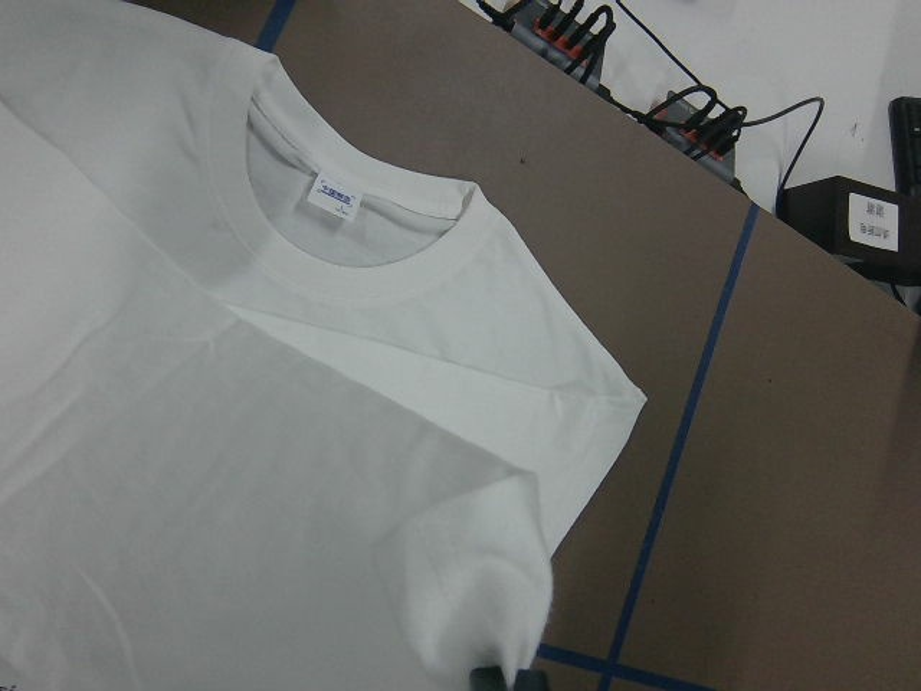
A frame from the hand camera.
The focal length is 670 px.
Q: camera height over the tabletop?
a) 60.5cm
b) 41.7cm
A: b
